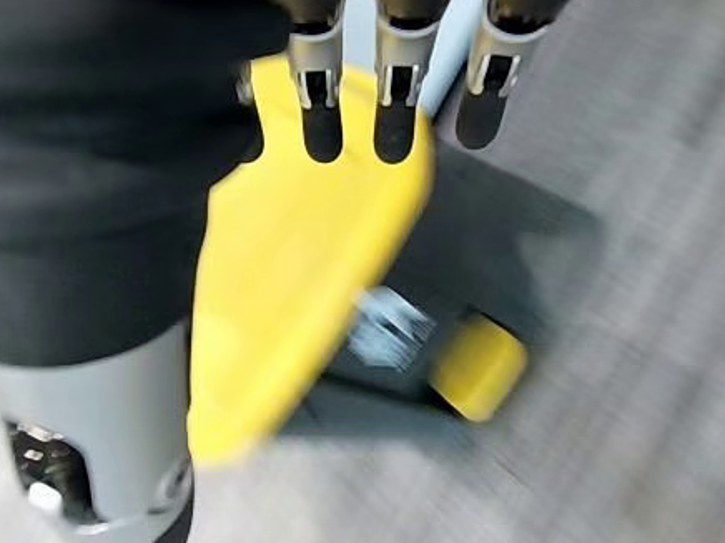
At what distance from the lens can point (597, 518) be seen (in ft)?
1.96

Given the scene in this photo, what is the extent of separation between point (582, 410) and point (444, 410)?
0.501 feet

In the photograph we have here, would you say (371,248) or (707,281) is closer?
(371,248)

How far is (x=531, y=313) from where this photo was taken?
693mm

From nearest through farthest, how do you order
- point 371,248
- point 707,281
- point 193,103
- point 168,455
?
point 193,103
point 168,455
point 371,248
point 707,281

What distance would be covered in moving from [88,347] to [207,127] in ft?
0.10

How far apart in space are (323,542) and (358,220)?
21.89 inches

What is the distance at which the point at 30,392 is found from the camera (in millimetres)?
62

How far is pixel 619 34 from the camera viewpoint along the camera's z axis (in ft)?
2.46

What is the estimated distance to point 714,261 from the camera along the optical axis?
0.62m

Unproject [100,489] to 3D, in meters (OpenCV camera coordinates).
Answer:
(-0.039, 0.032, 0.074)

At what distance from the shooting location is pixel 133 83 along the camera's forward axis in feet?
0.16

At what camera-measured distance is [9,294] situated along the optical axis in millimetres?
56

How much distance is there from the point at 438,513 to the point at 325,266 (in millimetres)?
450

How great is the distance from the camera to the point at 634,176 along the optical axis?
2.259 ft

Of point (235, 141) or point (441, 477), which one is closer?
point (235, 141)

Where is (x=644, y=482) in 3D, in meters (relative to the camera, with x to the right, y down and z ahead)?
(0.290, 0.218, 0.591)
